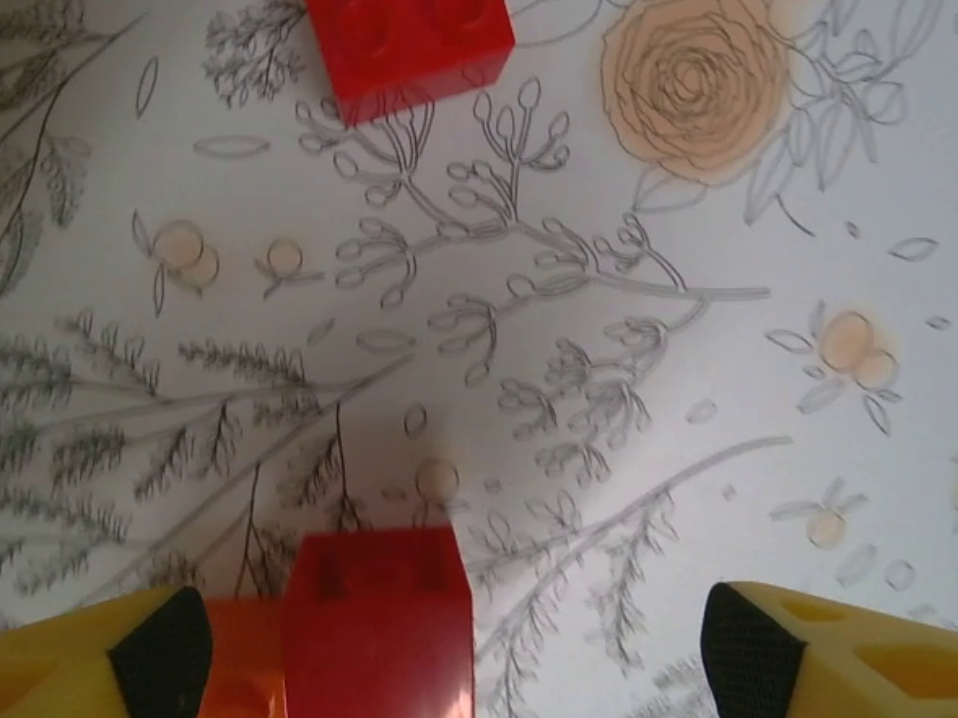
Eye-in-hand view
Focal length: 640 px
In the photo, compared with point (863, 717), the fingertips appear higher.
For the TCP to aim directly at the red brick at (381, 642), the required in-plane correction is 12 millimeters left and 11 millimeters down.
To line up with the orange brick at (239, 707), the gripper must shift left.
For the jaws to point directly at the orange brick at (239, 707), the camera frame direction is down.
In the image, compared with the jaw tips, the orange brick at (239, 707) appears lower.
